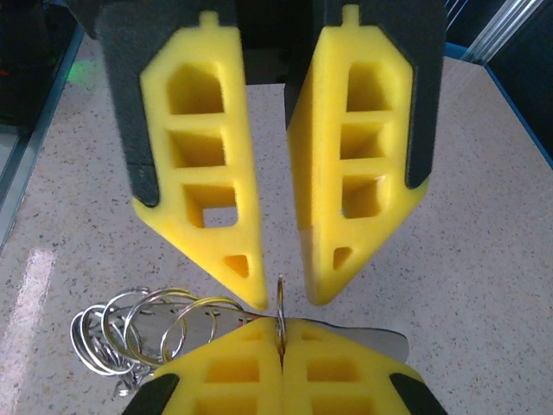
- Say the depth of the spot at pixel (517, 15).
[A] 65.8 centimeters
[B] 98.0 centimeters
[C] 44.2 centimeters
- A
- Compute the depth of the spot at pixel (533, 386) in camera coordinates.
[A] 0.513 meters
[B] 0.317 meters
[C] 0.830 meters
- B
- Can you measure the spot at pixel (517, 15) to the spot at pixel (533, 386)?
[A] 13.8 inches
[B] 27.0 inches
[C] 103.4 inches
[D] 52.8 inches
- B
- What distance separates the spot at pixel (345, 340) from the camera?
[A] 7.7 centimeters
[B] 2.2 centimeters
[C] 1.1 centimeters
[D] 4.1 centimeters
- A
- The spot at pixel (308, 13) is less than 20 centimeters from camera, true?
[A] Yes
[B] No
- A
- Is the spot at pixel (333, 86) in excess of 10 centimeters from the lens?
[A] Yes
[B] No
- B
